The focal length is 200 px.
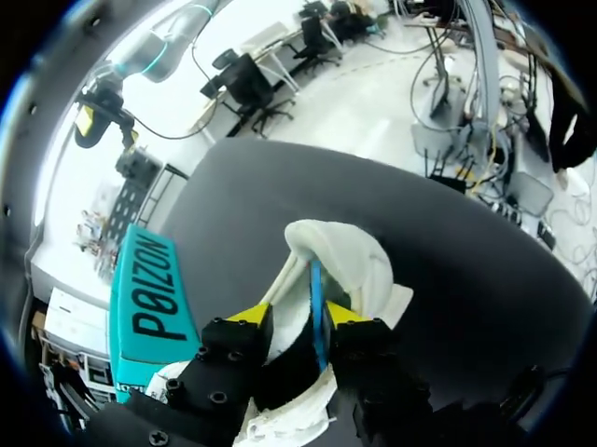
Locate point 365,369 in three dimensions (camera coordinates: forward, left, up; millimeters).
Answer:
(60, -26, -55)

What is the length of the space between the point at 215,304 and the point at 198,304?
0.218 ft

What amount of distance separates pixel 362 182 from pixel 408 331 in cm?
18.0

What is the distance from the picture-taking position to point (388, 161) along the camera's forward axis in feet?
3.570

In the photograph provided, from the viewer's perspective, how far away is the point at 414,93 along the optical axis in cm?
118.0

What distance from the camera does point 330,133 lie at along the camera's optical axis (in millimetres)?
1512

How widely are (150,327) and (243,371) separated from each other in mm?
301

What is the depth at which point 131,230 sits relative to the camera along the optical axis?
0.380 m

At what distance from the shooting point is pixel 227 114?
7.651ft

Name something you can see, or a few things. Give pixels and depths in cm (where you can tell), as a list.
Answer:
- shoe (350, 262)
- thin blue strip (316, 298): 11.4 cm

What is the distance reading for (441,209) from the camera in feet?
0.541

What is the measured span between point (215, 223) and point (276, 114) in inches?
85.49

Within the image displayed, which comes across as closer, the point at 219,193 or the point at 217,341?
the point at 217,341

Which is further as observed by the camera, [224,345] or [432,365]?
[432,365]

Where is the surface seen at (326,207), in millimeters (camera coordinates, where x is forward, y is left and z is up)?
(250, -33, 28)

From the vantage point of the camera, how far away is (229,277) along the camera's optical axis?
0.303 meters

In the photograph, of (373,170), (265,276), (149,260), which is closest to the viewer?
(373,170)

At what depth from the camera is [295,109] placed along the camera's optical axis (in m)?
2.043
